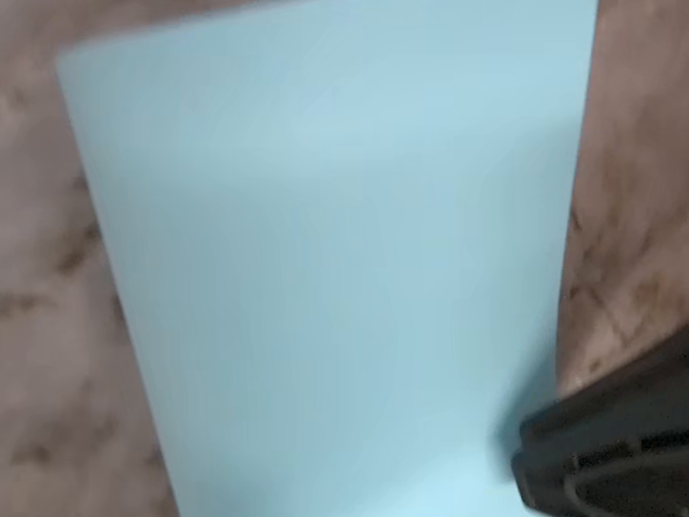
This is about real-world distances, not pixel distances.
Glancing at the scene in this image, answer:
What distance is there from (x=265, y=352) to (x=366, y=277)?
0.091 feet

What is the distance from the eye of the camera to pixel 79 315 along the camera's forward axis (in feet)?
0.44

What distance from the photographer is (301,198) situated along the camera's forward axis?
14.6cm

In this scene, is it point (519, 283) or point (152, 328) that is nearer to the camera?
point (152, 328)

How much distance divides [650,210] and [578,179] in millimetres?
24

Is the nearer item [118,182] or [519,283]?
[118,182]

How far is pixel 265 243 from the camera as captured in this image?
0.470ft

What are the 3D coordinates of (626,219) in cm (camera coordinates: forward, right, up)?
(16.9, 7.5, 0.8)

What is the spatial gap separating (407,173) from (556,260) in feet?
0.14

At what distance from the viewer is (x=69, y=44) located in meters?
0.14

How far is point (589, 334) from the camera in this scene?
0.16 metres

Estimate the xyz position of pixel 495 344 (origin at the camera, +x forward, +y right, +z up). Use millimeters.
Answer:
(156, 37, -21)

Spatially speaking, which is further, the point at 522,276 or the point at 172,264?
the point at 522,276

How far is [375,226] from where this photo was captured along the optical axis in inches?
5.89

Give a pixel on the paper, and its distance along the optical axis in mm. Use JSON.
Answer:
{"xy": [370, 324], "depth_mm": 147}

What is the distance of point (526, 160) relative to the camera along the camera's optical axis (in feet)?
0.53

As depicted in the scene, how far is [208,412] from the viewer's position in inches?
5.41

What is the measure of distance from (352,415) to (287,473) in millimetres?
19
